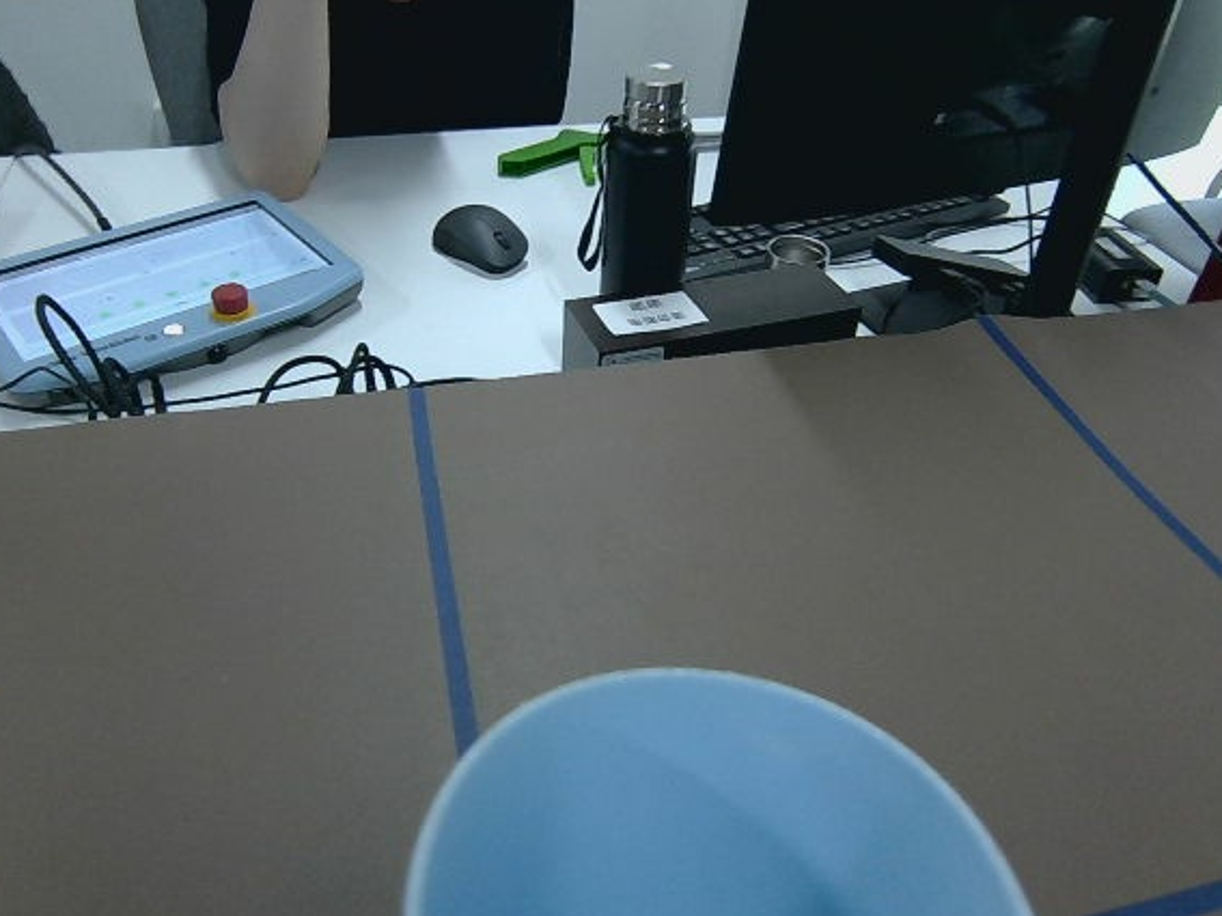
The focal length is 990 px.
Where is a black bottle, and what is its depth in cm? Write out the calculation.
Location: (647, 171)
Edge pixels: (644, 293), (652, 65)
Apparent size = sqrt((652 - 644)^2 + (293 - 65)^2) = 228 px
True size ≈ 15.8 cm
Depth = focal length * true size / apparent size = 990 * 15.8 / 228 = 68.6 cm
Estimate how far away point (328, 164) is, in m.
1.084
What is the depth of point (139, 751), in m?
0.365
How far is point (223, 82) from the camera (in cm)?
97.5
